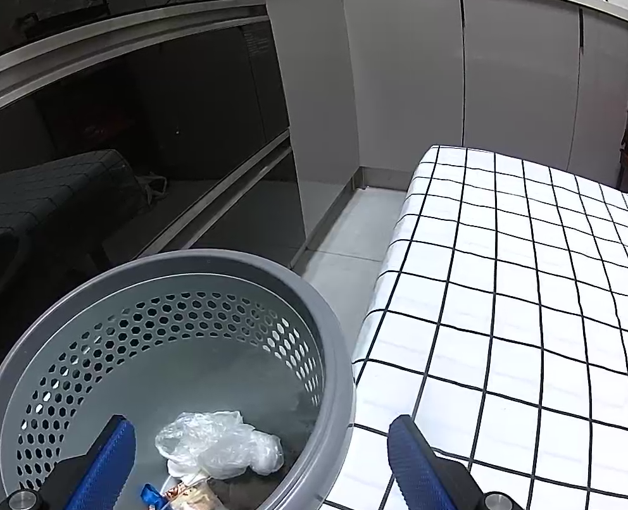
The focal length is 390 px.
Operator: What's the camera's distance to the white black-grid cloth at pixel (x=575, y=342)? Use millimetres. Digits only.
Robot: 232
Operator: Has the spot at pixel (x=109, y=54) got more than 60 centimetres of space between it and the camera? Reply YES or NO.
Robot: NO
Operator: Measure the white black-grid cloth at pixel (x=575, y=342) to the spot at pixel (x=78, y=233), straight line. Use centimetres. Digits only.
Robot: 46.8
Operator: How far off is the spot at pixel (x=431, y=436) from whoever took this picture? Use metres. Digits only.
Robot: 0.187
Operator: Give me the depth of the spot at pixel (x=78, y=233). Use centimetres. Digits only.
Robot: 36.3
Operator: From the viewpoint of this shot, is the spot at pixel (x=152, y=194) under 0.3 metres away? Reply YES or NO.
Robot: NO
